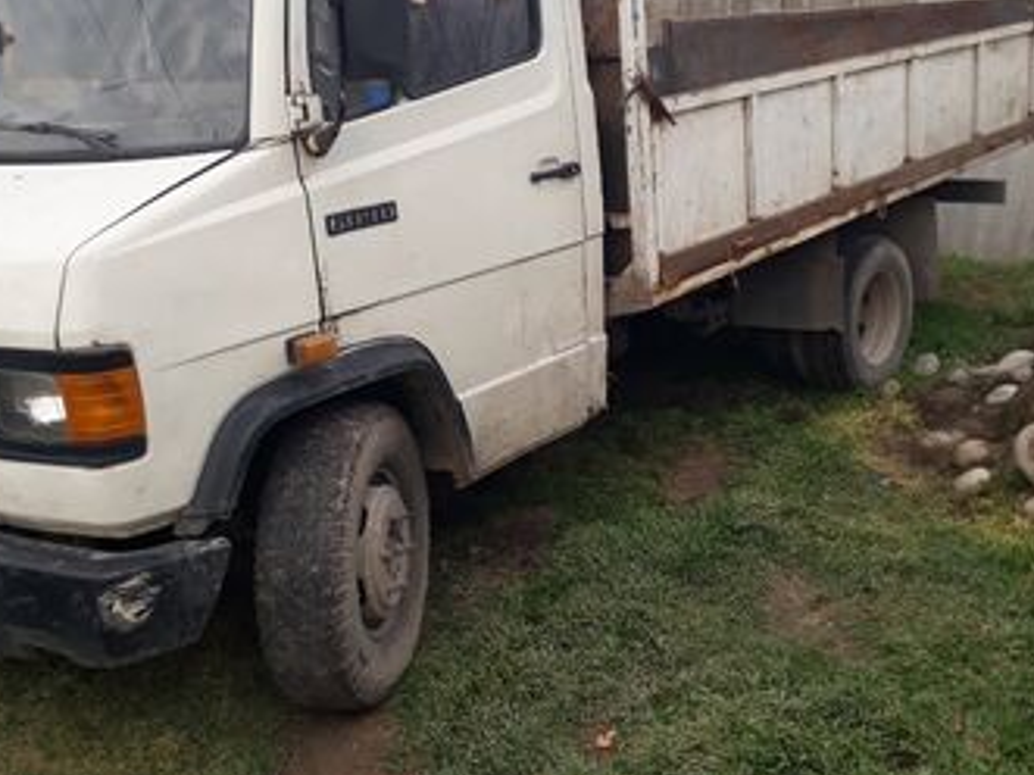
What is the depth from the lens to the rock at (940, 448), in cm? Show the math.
Edge pixels: (917, 439), (963, 439)
Real size parallel to the image plane ~ 19.2 cm
Size in the image = 963 - 917 = 46 px
Focal length ~ 1310 px
Distance from the camera = focal length * real size / size in the image = 1310 * 19.2 / 46 = 546.8 cm
